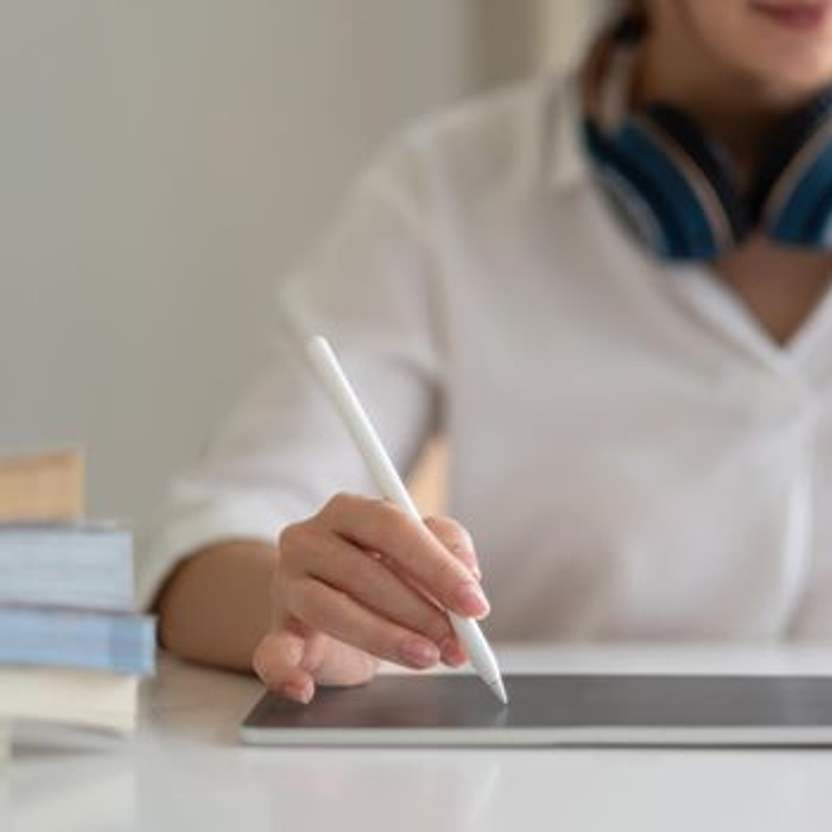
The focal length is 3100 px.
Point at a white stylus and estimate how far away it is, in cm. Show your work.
Pixel: (393, 493)
Endpoints: (312, 341), (502, 702)
Apparent size = √((502 - 312)² + (702 - 341)²) = 408 px
True size ≈ 14.9 cm
Depth = focal length · true size / apparent size = 3100 · 14.9 / 408 = 113.2 cm
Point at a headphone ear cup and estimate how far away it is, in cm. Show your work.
Pixel: (669, 184)
Endpoints: (590, 122), (726, 250)
Apparent size = √((726 - 590)² + (250 - 122)²) = 187 px
True size ≈ 9.5 cm
Depth = focal length · true size / apparent size = 3100 · 9.5 / 187 = 157.5 cm
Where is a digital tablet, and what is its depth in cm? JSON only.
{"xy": [628, 711], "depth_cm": 114.1}
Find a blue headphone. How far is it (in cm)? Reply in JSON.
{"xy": [702, 172], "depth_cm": 157.8}
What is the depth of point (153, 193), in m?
1.947
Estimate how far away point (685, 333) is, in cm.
162.7
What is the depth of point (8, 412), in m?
1.666
